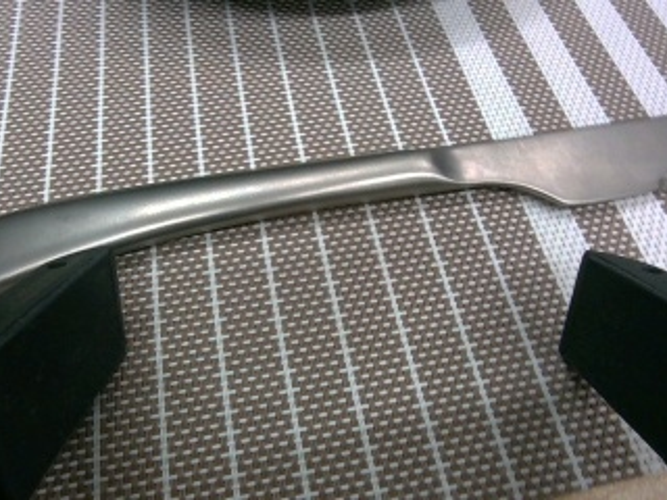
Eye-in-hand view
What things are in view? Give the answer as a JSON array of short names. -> ["table knife", "woven striped placemat", "two black gripper fingers", "dark object at the top edge"]
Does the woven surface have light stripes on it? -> Yes, it has light stripes.
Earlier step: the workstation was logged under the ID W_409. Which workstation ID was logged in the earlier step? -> The workstation ID logged was W_409.
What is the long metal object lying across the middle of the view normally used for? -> It is normally used for cutting or spreading food at the table.
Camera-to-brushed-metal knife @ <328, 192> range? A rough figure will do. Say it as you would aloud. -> Four inches.
